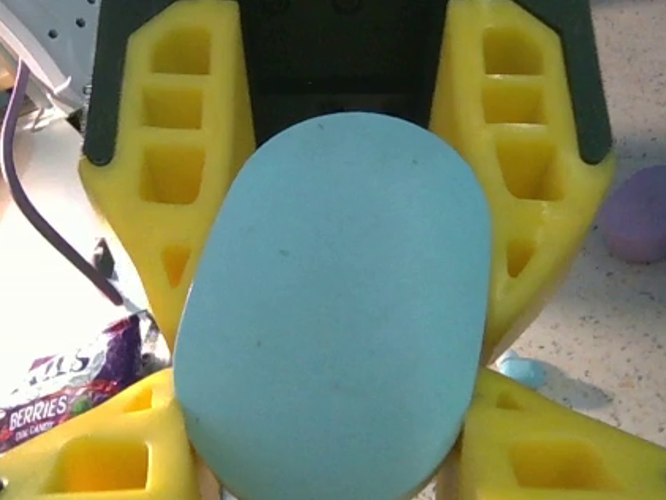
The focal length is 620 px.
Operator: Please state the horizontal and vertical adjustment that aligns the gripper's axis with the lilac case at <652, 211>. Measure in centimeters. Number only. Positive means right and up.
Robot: [17.6, -9.0]
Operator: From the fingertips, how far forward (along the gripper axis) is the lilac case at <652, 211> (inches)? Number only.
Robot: 8.8
